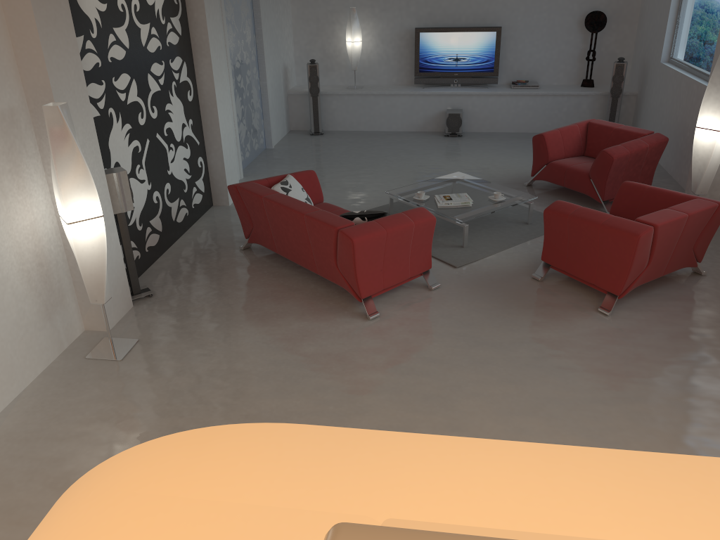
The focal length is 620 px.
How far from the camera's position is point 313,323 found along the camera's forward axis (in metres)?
4.85

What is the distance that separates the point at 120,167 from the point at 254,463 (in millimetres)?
4346

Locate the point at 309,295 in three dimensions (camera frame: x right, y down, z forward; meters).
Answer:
(-0.43, 0.22, 5.26)

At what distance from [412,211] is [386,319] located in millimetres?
912

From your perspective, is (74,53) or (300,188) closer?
(74,53)

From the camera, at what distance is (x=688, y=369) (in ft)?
13.7

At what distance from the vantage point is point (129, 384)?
165 inches

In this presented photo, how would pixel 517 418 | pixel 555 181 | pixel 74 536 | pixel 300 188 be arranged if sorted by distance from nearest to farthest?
1. pixel 74 536
2. pixel 517 418
3. pixel 300 188
4. pixel 555 181

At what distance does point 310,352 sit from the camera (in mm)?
4486

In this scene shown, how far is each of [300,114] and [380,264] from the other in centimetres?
624

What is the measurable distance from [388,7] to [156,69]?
543 cm

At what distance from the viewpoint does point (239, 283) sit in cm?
549

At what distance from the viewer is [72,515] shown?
1.12m

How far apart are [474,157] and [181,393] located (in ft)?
19.7

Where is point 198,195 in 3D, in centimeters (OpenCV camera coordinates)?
(-178, -83, 690)

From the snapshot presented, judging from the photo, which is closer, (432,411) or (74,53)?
(432,411)

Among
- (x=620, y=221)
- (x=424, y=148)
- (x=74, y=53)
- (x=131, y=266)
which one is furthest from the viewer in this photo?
(x=424, y=148)

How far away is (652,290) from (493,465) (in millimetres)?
4715

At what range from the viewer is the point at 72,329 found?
4.69m

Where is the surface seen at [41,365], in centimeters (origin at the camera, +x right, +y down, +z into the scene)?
(-222, 66, 435)

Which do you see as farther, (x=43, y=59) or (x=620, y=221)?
(x=620, y=221)

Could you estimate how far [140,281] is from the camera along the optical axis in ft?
18.3

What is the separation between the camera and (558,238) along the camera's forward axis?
5.21m
